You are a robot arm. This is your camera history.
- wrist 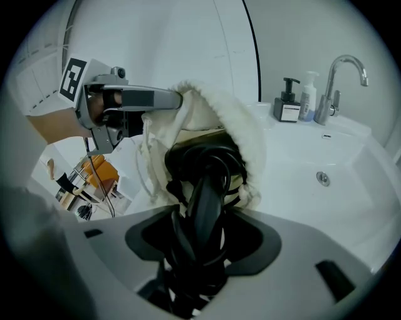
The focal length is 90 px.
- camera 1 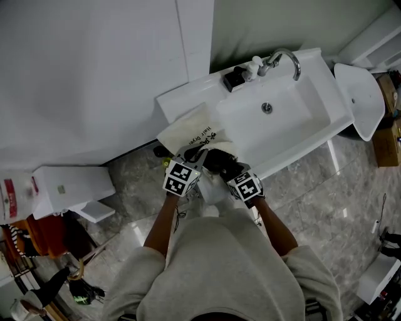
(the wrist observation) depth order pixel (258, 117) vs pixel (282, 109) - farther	pixel (258, 117)
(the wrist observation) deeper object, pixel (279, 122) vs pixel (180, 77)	pixel (180, 77)
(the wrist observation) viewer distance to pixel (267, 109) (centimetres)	29.5
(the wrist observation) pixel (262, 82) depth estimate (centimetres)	32.9
